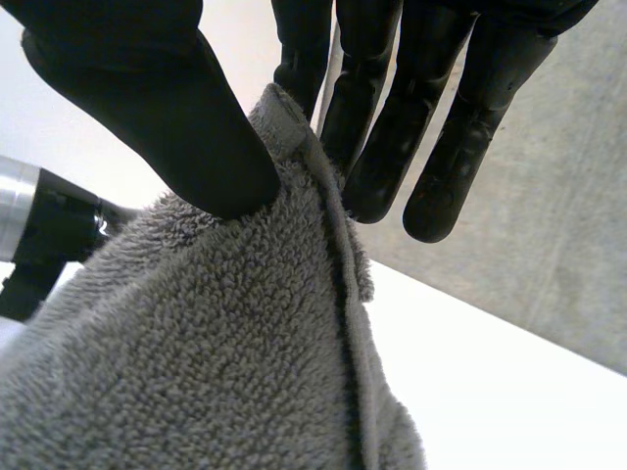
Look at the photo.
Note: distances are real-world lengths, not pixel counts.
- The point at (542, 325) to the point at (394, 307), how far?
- 0.243 m.
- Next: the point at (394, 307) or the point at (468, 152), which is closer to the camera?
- The point at (468, 152).
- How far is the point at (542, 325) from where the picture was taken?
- 0.631 m.
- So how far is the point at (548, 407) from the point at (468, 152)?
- 0.464 m.
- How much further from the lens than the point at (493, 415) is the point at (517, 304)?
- 0.235 m.
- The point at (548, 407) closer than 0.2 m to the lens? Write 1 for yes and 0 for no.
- 0
